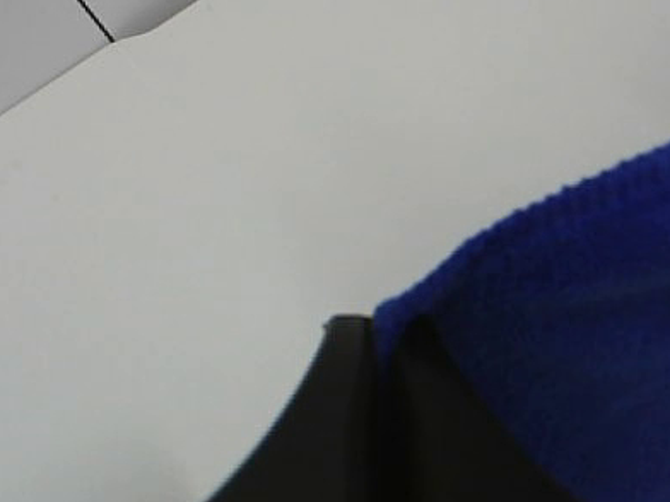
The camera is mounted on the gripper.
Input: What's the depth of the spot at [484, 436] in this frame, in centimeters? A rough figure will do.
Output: Around 9 centimeters.
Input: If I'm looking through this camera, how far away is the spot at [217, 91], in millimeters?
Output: Estimated at 853 millimeters.
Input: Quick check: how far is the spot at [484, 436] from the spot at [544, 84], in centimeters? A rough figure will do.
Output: Around 68 centimeters.
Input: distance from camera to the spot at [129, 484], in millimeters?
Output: The depth is 668 millimeters.
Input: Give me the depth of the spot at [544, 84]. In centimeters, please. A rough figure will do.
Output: Close to 72 centimeters.
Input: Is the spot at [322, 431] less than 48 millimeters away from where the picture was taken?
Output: no
